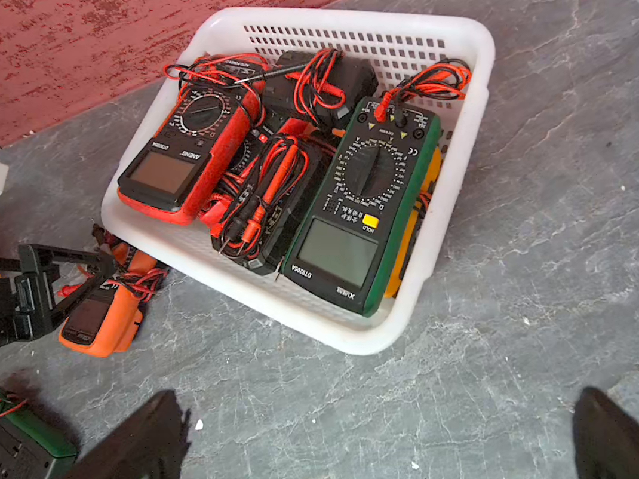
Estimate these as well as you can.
| the green multimeter at pixel column 344, row 254 grip opening | 8.1 centimeters. |
| measured depth of the basket | 37.5 centimeters. |
| length (the green multimeter at pixel column 344, row 254) | 16.9 centimeters. |
| the red multimeter at pixel column 169, row 181 distance from the basket at pixel column 404, row 42 | 25.2 centimeters. |
